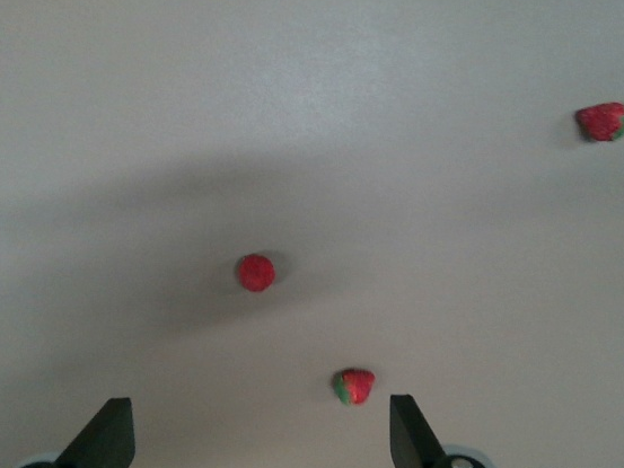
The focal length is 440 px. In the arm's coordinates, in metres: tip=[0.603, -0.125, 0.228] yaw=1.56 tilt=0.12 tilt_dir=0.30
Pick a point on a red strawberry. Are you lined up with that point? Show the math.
Red strawberry: at (606, 121)
Going straight down, the gripper lands at: (266, 248)
Offset right in the image ≈ 0.285 m
Offset up in the image ≈ 0.109 m
Image right, in the arm's axes = (cos(yaw), sin(yaw)) = (cos(1.56), sin(1.56)) = (0.011, 1.000)
Image up, in the arm's axes = (-sin(yaw), cos(yaw)) = (-1.000, 0.011)
Move = offset right × image right + offset up × image up = 0.285 × (0.011, 1.000) + 0.109 × (-1.000, 0.011) = (-0.106, 0.286) m
Goal = tip + move = (0.603, -0.125) + (-0.106, 0.286) = (0.497, 0.161) m
Length of the move = √((-0.106)² + 0.286²) = 0.305 m
Lined up (within 0.02 m)? 0.305 ≥ 0.02, so no
